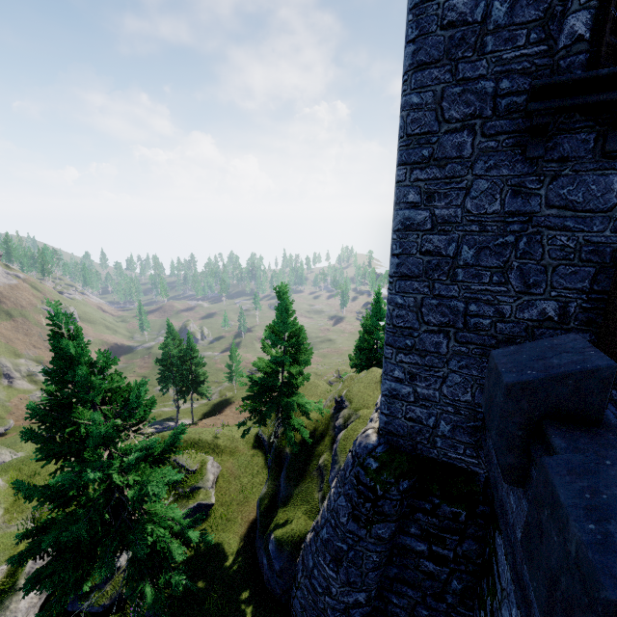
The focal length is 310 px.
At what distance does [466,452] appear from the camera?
8.81 m

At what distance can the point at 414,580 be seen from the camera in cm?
973

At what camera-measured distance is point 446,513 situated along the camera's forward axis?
29.7 feet

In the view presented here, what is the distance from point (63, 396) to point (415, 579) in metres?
12.4

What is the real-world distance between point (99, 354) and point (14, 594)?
10.6m

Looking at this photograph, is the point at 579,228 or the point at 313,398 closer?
the point at 579,228

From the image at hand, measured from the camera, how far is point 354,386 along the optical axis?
19.1 metres

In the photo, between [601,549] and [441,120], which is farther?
[441,120]

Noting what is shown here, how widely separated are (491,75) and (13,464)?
95.1 feet

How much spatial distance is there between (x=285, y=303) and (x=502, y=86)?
38.4 ft

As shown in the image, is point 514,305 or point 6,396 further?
point 6,396

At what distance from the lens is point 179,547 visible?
30.6 ft

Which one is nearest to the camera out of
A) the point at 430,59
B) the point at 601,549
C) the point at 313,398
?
the point at 601,549

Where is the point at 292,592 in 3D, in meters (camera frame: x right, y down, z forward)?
(-0.61, 10.94, 11.88)

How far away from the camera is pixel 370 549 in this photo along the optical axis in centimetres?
955

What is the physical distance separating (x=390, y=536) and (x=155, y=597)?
23.4 ft

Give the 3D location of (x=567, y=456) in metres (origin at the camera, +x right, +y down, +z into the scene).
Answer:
(2.54, 1.45, 3.02)

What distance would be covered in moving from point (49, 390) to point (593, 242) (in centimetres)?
1439

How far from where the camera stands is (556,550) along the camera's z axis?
2.62 m

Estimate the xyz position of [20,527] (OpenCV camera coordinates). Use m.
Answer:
(-12.99, 9.90, 13.93)

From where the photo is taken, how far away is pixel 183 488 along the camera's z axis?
56.5ft

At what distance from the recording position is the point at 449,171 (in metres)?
7.43

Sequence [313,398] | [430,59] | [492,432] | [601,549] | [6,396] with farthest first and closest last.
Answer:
[6,396]
[313,398]
[430,59]
[492,432]
[601,549]
